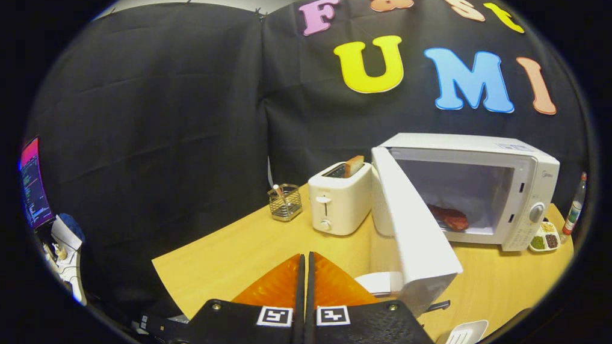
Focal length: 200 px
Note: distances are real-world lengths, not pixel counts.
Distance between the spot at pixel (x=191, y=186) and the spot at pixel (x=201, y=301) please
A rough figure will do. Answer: 600 millimeters
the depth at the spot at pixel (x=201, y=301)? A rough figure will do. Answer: 263 millimeters
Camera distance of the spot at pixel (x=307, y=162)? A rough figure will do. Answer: 963 millimeters
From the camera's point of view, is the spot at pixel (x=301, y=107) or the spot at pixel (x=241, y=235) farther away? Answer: The spot at pixel (x=301, y=107)
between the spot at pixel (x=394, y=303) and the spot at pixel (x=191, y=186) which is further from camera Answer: The spot at pixel (x=191, y=186)
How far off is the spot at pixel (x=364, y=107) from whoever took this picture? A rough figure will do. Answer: 758 millimeters
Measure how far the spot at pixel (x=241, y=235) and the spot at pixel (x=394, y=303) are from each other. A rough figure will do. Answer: 527 millimeters
